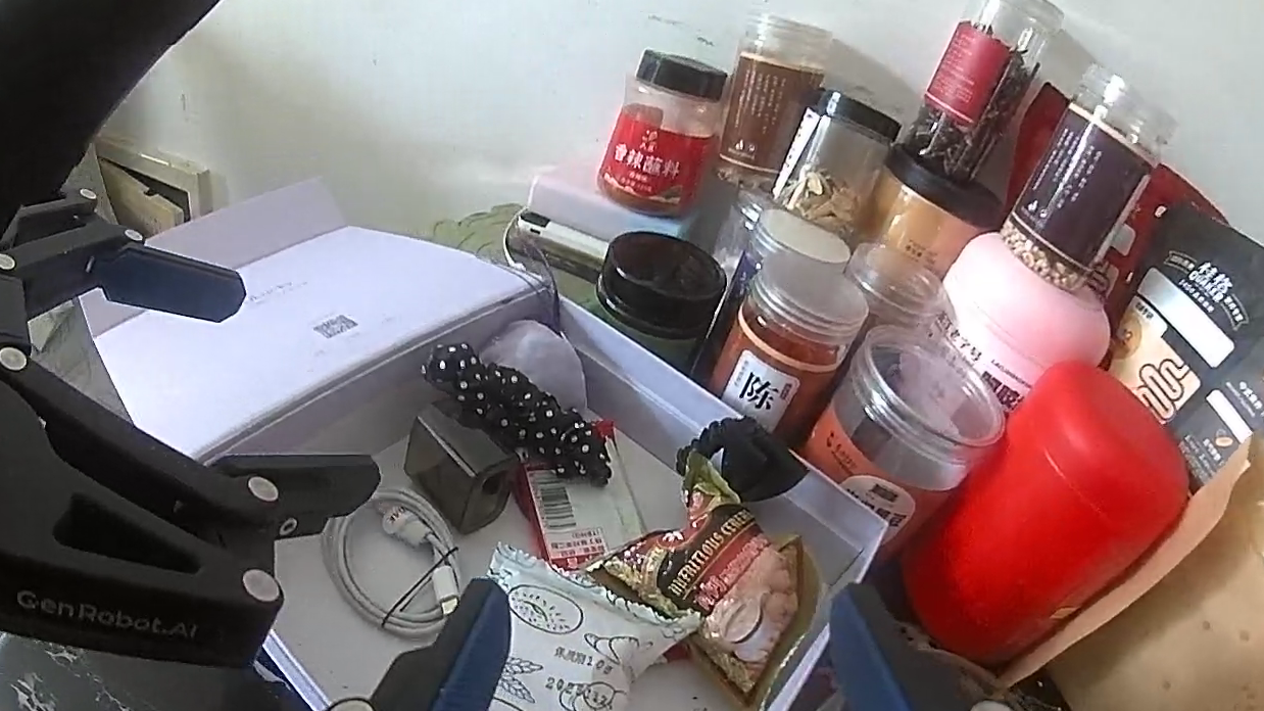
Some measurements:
Q: Suppose the lens faces south horizontally: is the red canister more to the west or east of the image centre?
A: west
Q: If the white snack packet @ x=561, y=698 tows the red canister behind it, which way is the pair heading in the image, left or right?
A: left
Q: Would it be a mistake to describe the cereal sachet @ x=737, y=584 as being to the left of the dark cube charger in this photo?
A: yes
Q: If the robot exchanged the positions of the cereal sachet @ x=737, y=584 and the dark cube charger, would the dark cube charger appear on the left or right of the cereal sachet @ x=737, y=584?
A: right
